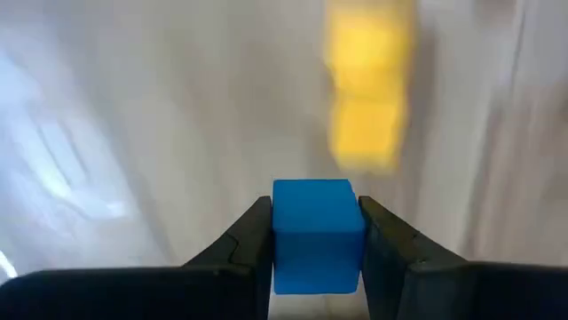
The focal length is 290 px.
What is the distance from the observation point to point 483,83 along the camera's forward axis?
153mm

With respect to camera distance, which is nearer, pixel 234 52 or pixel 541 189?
pixel 234 52

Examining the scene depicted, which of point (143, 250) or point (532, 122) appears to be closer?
point (532, 122)

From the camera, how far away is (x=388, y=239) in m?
0.072

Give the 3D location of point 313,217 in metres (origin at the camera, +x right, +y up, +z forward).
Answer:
(0.009, -0.017, 0.088)

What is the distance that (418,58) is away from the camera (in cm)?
14.8

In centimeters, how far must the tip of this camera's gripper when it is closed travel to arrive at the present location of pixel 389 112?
6.7

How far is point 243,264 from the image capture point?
0.061m

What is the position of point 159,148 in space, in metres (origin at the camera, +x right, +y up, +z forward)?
(-0.078, 0.009, 0.176)

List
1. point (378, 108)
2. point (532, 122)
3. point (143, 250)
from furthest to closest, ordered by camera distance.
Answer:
point (143, 250) > point (532, 122) > point (378, 108)

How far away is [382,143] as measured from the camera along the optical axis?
147 millimetres

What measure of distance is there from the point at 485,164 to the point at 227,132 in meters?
0.157

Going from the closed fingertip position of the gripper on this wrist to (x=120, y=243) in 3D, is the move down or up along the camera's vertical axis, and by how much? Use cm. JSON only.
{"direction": "down", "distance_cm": 4.1}

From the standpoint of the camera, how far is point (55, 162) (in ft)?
0.601

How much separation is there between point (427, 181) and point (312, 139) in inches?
3.09

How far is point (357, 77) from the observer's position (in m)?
0.136

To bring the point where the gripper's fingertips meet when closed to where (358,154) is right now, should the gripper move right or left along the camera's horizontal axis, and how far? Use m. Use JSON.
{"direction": "right", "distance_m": 0.028}

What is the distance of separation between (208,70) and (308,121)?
6.2 cm

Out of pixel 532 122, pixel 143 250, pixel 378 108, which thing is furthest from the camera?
pixel 143 250

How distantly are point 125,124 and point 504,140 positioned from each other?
223 mm

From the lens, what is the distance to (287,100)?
0.161 metres

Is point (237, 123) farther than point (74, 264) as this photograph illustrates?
No

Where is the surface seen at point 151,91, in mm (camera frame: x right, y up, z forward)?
(-76, 40, 161)

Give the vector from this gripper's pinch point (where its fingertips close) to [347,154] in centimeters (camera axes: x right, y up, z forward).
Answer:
(2.2, 2.3, 4.2)

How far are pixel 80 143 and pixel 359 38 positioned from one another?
0.174 m

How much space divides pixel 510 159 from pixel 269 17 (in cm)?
16.3

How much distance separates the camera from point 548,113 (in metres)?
0.158
